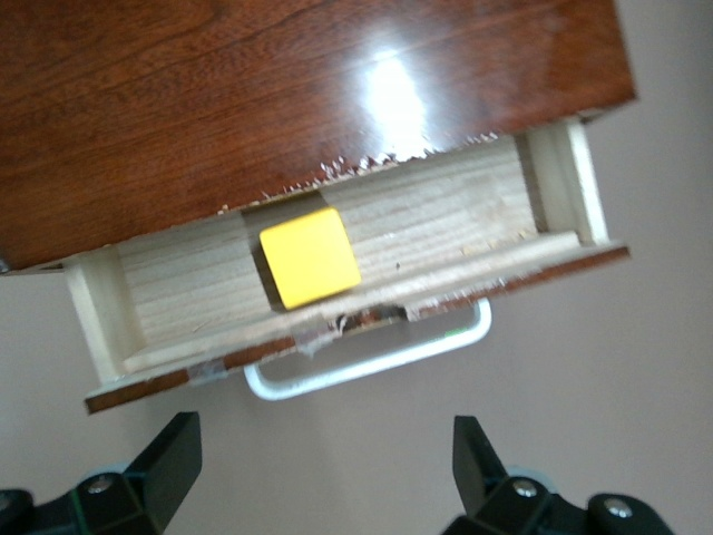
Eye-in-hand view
Input: Gripper-to-block near <311, 258> alignment offset, please. Answer in inches. A rough figure will do.
Output: Slide 1 inch left and 2 inches up.
Input: Would the gripper have to move left or right to meet the handle near <369, 362>?
Output: That's right.
Input: By how much should the gripper move forward to bring its tips level with the handle near <369, 362>? Answer in inches. A rough figure will do.
Output: 5 inches from the fingertips.
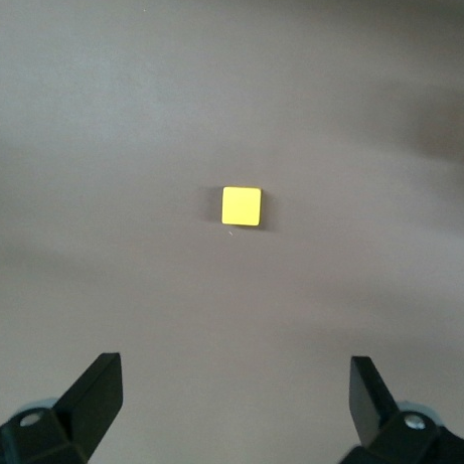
Input: By how much should the gripper move forward to bring its tips level with the block near <242, 205>? Answer in inches. A rough figure will do.
Output: 14 inches from the fingertips.
